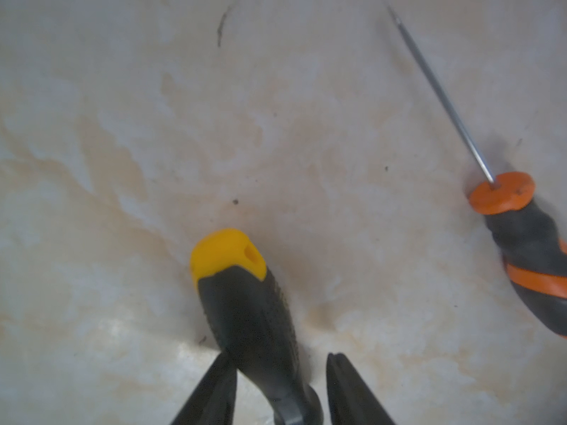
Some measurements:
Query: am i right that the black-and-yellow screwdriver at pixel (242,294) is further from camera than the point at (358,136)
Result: no
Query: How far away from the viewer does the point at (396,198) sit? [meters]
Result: 0.099 meters
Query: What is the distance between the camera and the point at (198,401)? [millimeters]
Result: 62 millimeters
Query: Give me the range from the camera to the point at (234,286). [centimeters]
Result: 6.9 centimeters
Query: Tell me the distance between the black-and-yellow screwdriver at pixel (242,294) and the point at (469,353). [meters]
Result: 0.125 meters
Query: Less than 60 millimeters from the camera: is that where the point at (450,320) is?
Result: no
